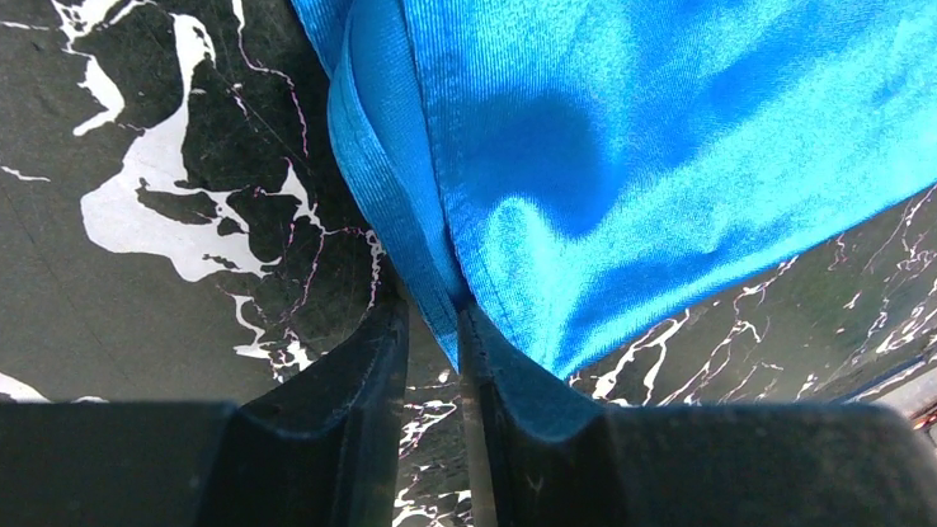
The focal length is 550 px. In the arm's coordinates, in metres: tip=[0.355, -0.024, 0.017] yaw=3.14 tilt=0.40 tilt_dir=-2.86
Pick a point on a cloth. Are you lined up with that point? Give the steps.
Cloth: at (636, 103)
Where the gripper would land: (429, 304)
Offset right in the image ≈ 0.052 m
Offset up in the image ≈ 0.051 m
Image right, in the arm's axes = (cos(yaw), sin(yaw)) = (cos(3.14), sin(3.14)) = (-1.000, 0.002)
Image up, in the arm's axes = (-sin(yaw), cos(yaw)) = (-0.002, -1.000)
Move = offset right × image right + offset up × image up = 0.052 × (-1.000, 0.002) + 0.051 × (-0.002, -1.000) = (-0.052, -0.051) m
New position = tip + move = (0.355, -0.024) + (-0.052, -0.051) = (0.303, -0.075) m
Length of the move = √((-0.052)² + (-0.051)²) = 0.073 m
Lined up (within 0.02 m)? 0.073 ≥ 0.02, so no
